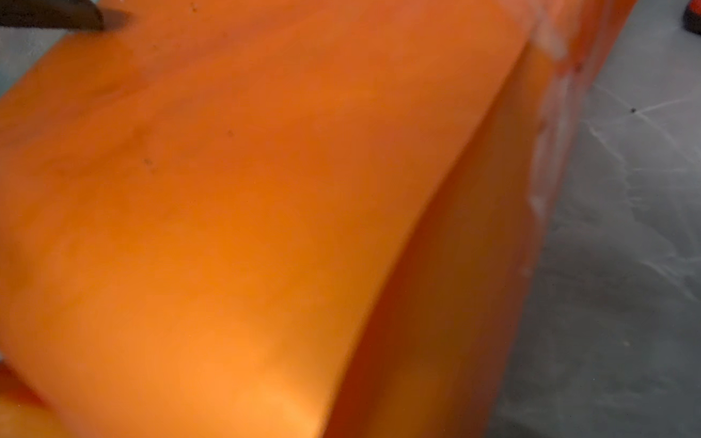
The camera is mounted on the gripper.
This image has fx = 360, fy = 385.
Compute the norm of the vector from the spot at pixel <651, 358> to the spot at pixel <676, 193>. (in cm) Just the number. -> 5.2
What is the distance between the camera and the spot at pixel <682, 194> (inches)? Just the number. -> 4.4
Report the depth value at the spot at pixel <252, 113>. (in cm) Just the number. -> 6.5
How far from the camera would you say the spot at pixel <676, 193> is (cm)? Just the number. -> 11.2
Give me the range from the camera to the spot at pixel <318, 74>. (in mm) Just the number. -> 66
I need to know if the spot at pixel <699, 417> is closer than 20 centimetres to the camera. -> Yes
